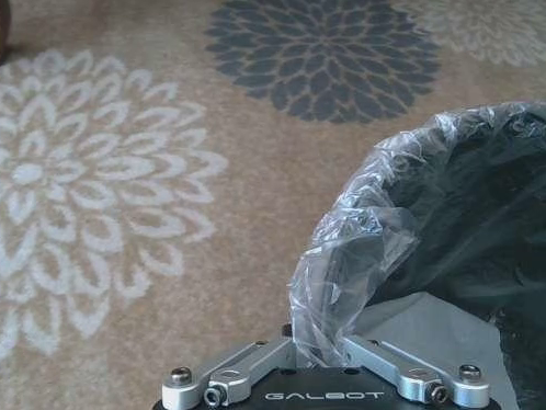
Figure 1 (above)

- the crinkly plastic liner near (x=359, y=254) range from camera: 0.164 meters
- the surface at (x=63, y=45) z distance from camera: 0.646 meters
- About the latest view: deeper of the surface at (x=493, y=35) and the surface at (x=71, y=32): the surface at (x=493, y=35)
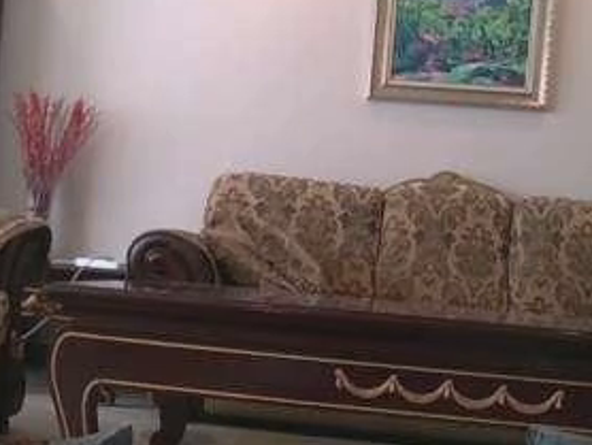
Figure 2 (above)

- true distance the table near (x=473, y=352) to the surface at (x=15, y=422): 1.607 meters
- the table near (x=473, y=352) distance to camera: 1.657 meters
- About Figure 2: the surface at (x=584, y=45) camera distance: 3.708 meters
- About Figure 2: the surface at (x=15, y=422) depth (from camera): 2.610 meters
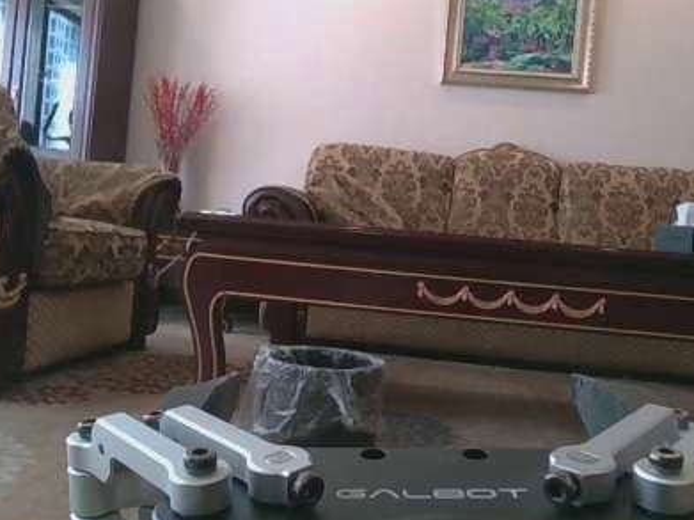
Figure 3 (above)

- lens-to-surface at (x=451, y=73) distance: 3.738 meters
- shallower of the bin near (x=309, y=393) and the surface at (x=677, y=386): the bin near (x=309, y=393)
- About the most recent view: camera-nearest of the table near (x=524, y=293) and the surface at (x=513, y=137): the table near (x=524, y=293)
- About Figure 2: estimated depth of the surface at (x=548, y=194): 3.690 meters
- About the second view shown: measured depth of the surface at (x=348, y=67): 3.831 meters
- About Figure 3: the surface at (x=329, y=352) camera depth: 1.383 meters
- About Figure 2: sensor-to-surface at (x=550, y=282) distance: 3.317 meters
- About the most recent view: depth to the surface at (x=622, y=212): 3.283 meters
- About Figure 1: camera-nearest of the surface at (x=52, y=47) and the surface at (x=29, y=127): the surface at (x=29, y=127)
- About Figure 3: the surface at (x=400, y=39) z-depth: 3.787 meters
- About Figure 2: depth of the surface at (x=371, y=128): 3.805 meters
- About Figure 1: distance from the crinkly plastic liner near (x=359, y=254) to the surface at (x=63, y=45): 0.639 meters
